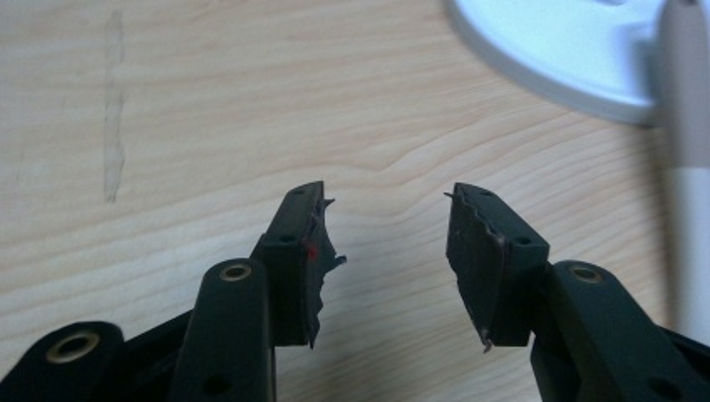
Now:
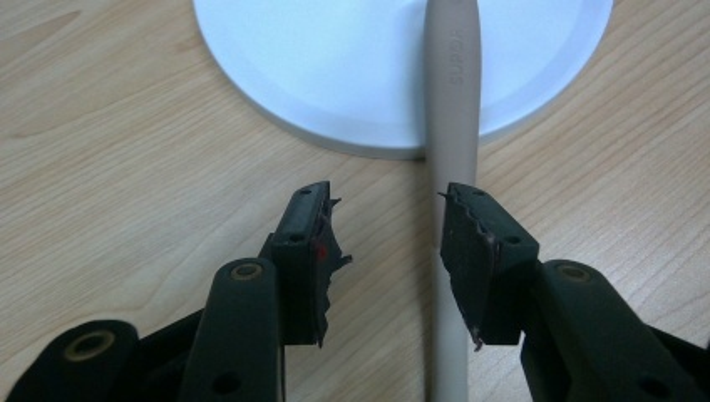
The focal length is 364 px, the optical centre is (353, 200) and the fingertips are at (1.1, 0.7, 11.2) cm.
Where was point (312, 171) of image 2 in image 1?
[535, 114]
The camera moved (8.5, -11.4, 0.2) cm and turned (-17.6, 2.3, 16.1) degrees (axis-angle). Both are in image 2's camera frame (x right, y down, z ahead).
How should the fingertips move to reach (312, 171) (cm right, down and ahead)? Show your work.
Match in image 1: (535, 114)
Lens distortion: small
Without the rotation = (535, 114) rotated by (17.6, -2.3, -16.1) degrees = (492, -68)
Disparity in y = -68 - 171 = -239 px
Pixels from centre = -68 - 200 = -268 px
Depth = (focal length * move down - pixels from centre * move ahead) / disparity = (364 * (-11.4) - (-268) * 0.2) / (-239) = (-4149.6 - (-53.6)) / (-239) = -4096 / (-239) = 17.1 cm
Right of the camera = (x - centre x) * depth / focal length = (312 - 353) * 17.1 / 364 = -1.9 cm
Down from the camera = (y - centre y) * depth / focal length = (171 - 200) * 17.1 / 364 = -1.4 cm
Offset = (right, down, depth) - fingertips = (-1.9, -1.4, 17.1) - (1.1, 0.7, 11.2) = (-3.0, -2.1, 5.9) cm
Would the fingertips close on that exact spot? no
